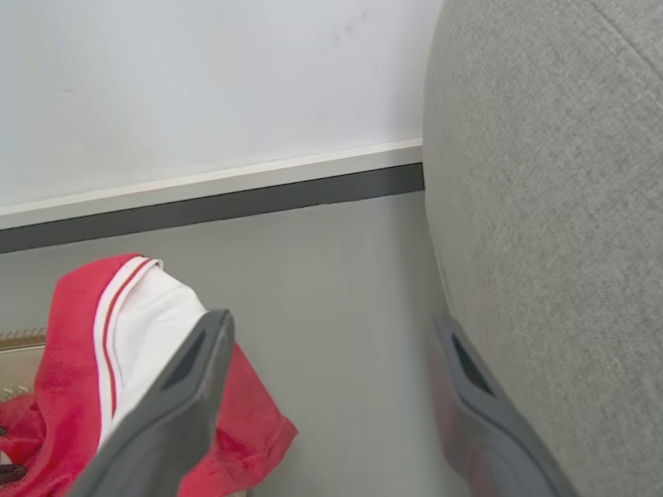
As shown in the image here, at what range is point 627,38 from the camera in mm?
158

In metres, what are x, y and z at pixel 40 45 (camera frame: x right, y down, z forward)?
(-0.275, -0.191, 0.468)

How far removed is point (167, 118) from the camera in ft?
1.744

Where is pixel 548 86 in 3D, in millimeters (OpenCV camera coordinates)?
(79, -59, 181)

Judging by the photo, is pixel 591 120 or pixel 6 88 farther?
pixel 6 88

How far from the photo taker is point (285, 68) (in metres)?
0.500

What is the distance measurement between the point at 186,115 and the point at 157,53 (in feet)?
0.226

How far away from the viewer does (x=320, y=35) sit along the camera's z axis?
47.7 centimetres

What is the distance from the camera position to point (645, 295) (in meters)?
0.122

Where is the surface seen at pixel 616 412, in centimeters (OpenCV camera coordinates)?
(7.5, 4.3, 12.2)

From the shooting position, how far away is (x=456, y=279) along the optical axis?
0.260 m

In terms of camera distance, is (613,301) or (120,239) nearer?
(613,301)

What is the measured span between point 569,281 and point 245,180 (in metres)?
0.473

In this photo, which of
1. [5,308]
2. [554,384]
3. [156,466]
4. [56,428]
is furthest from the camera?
[5,308]

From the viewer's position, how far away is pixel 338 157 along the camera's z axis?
22.27 inches

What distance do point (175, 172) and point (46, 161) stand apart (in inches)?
5.69

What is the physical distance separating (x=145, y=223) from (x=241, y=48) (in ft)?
0.845

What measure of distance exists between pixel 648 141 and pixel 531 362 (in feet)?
0.258

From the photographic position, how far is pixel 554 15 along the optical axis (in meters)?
0.192

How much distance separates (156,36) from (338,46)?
0.561ft

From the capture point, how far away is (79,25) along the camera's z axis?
18.04 inches

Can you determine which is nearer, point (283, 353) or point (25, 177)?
point (283, 353)

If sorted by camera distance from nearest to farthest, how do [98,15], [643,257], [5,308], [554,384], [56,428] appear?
1. [643,257]
2. [554,384]
3. [56,428]
4. [98,15]
5. [5,308]
